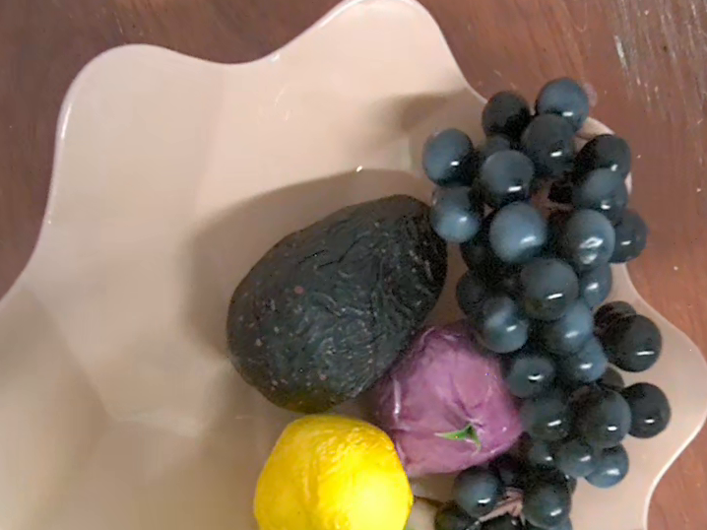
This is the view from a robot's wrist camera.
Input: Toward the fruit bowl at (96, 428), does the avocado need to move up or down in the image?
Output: Down.
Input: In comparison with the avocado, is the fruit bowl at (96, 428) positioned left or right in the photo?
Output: Left.
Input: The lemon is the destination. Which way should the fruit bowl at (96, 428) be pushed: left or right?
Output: Right.
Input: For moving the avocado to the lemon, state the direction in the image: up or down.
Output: Down.
